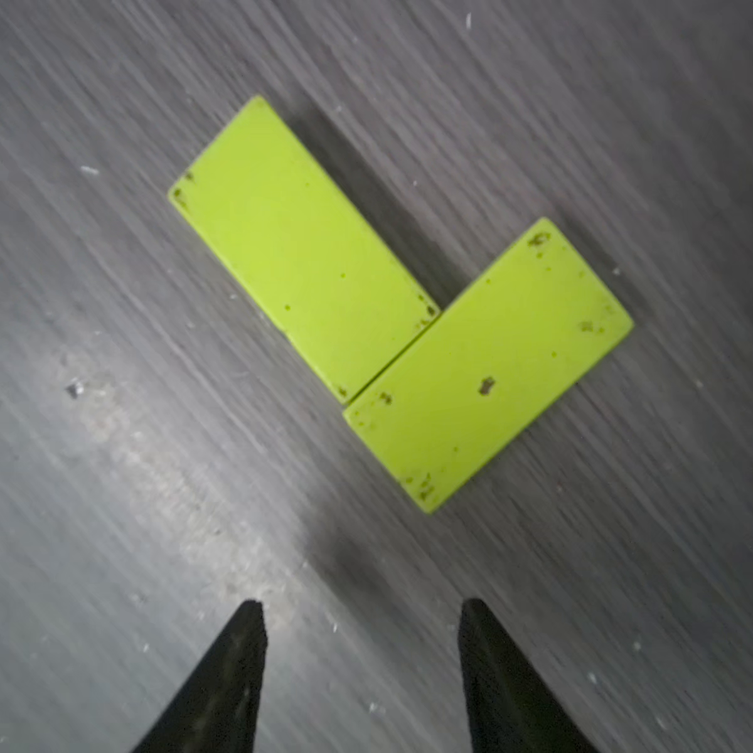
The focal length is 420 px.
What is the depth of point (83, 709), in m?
0.12
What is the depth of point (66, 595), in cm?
12.0
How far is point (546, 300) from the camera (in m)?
0.09
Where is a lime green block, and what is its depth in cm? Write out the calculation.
Location: (539, 320)
Edges: (381, 461), (591, 270)
Apparent size = √((591 − 381)² + (461 − 270)²) = 284 px
Physical size ≈ 5.9 cm
Distance = focal length × physical size ÷ apparent size = 420 × 5.9 ÷ 284 = 8.7 cm
